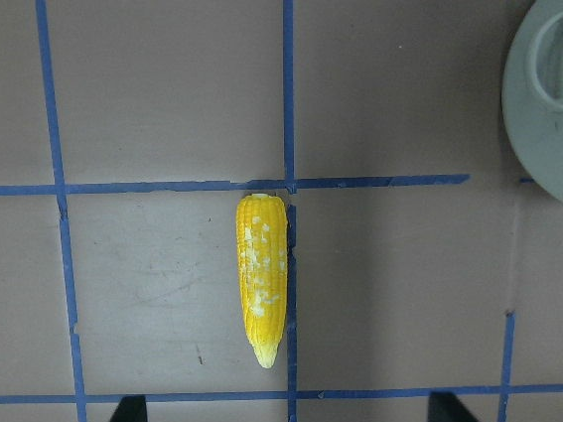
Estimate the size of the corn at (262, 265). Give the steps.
Actual span ≈ 17.1 cm
Edge pixels: (260, 193), (265, 367)
Apparent span = √((265 - 260)² + (367 - 193)²) = 174 px
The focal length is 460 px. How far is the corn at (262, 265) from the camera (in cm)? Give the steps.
Distance = focal length × actual span / apparent span = 460 × 17.1 / 174 = 45.2 cm
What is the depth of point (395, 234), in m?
0.482
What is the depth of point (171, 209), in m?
0.478
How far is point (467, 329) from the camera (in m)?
0.502
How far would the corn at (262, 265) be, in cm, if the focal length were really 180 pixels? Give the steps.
Distance = focal length × actual span / apparent span = 180 × 17.1 / 174 = 17.7 cm
